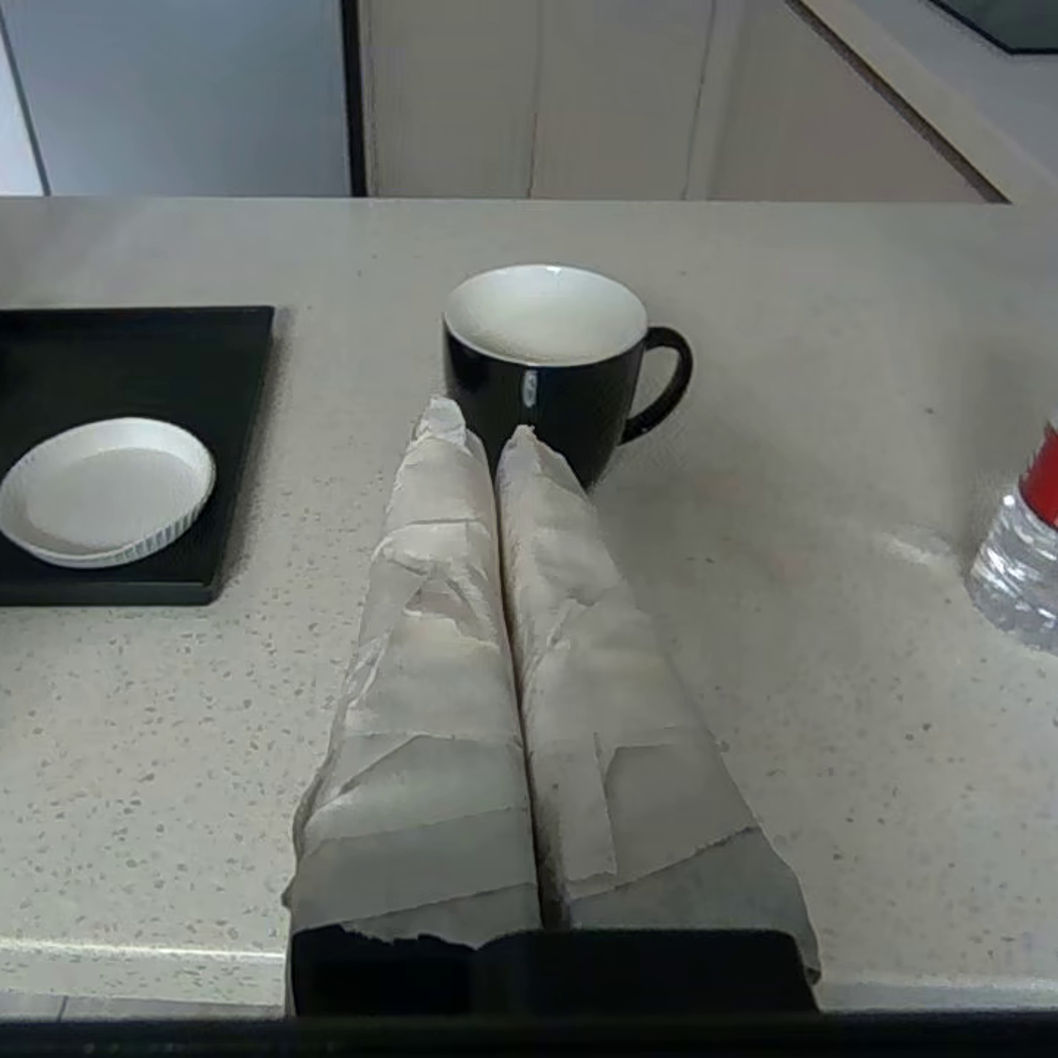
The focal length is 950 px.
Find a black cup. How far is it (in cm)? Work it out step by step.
Position in the image: (553, 335)
Edge pixels: (478, 275), (623, 441)
Size in pixels = √((623 − 478)² + (441 − 275)²) = 220 px
True size ≈ 10.5 cm
Distance = focal length × true size ÷ size in pixels = 950 × 10.5 ÷ 220 = 45.3 cm
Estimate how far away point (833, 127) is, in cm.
117.8
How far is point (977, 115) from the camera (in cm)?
84.5
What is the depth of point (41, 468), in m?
0.473
